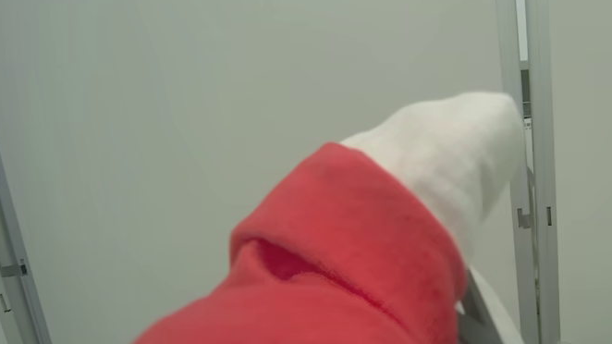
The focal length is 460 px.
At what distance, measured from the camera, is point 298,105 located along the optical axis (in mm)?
834

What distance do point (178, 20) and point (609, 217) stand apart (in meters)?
0.826

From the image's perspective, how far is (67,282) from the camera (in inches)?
38.75

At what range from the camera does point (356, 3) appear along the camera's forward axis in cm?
79.0

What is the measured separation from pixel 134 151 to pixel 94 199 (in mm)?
126

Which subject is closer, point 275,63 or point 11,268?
point 275,63

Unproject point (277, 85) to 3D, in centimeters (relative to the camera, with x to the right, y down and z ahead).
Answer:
(-4.5, -14.9, 83.9)

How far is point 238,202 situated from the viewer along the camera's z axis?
0.878 m

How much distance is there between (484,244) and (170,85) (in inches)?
24.79

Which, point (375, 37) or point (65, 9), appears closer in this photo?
point (375, 37)

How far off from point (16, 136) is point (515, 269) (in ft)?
3.145

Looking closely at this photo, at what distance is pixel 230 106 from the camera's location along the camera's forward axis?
86.4 cm

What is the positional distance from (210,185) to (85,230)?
0.269 m

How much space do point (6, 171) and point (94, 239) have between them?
20.6cm

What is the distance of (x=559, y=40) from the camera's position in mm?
702

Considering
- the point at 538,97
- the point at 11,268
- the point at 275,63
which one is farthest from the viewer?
the point at 11,268

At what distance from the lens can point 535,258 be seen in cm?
74.1

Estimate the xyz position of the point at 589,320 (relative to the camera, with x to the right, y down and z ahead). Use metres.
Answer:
(0.511, 0.269, 0.717)

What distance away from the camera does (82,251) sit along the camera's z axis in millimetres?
968

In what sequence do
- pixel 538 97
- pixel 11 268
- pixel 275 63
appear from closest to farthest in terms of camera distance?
1. pixel 538 97
2. pixel 275 63
3. pixel 11 268

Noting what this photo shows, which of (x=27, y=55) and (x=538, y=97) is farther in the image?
(x=27, y=55)

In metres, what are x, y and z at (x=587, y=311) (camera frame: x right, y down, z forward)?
(0.506, 0.251, 0.717)

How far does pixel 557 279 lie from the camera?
73.0 centimetres
